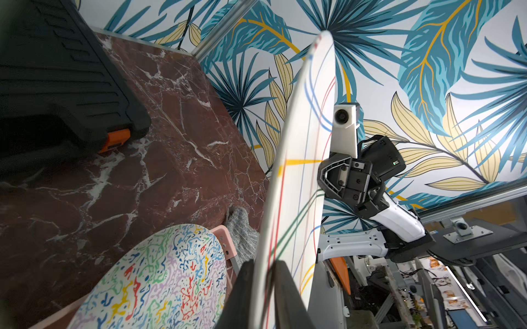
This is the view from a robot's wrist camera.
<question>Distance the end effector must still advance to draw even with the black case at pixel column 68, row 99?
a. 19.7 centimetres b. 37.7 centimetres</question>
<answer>a.</answer>
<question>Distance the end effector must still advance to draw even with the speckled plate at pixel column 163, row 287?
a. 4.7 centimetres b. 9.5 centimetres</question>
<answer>b.</answer>
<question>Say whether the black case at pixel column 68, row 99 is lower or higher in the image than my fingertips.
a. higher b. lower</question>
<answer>a.</answer>
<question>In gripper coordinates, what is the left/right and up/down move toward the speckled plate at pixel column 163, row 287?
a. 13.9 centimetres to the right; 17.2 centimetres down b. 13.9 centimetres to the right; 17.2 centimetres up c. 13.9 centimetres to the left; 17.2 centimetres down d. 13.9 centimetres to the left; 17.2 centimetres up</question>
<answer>c.</answer>
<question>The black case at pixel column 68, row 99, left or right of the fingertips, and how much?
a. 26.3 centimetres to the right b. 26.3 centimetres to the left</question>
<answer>b.</answer>
